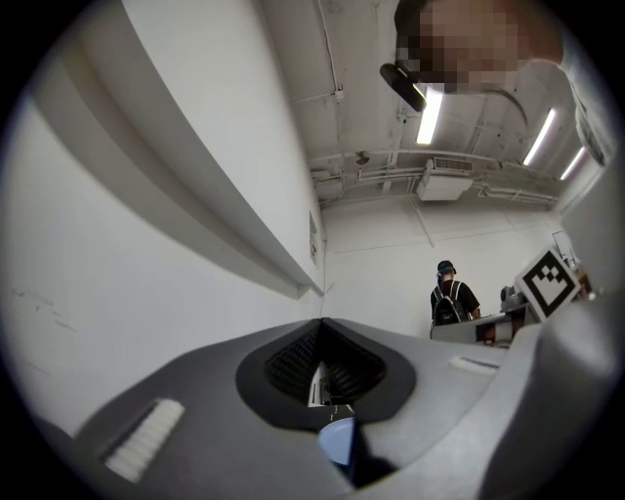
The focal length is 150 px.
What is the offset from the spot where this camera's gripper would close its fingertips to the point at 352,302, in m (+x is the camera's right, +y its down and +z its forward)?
(0.490, 0.686, 1.709)

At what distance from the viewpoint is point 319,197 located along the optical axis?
241.8 cm

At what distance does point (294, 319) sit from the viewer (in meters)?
1.12

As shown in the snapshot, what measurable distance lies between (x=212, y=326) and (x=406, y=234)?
2547 millimetres

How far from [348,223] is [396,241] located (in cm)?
84.1

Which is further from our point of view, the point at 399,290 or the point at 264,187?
the point at 399,290

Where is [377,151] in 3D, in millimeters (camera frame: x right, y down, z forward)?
(806, -1205, 1589)

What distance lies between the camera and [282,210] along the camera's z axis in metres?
0.71

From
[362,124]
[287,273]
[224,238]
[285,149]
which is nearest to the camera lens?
[224,238]

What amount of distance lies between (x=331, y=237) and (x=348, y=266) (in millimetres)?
540

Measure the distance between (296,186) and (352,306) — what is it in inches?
62.12

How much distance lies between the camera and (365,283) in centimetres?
190.4

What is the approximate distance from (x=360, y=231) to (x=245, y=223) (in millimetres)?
2054

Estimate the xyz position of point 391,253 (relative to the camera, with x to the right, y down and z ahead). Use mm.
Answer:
(1148, 108, 2033)

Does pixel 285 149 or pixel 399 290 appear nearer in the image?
pixel 285 149

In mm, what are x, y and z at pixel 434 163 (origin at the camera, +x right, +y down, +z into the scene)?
(1717, -1187, 1578)

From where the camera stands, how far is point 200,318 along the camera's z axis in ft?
1.10

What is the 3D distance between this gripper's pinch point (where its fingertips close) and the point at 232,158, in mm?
442

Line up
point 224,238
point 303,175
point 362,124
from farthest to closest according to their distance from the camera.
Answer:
point 362,124 > point 303,175 > point 224,238

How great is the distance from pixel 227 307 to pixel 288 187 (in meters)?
0.71

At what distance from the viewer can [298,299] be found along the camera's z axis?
127.7 centimetres

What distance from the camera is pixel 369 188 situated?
8.224 feet

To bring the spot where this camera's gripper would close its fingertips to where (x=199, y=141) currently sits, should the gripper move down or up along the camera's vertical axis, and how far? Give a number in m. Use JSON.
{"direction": "up", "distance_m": 0.281}

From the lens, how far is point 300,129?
145.0cm

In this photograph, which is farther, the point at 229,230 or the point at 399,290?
the point at 399,290

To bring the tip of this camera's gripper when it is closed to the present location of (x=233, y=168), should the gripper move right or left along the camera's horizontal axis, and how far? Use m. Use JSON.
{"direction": "left", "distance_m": 0.228}

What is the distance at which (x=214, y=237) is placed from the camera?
17.36 inches
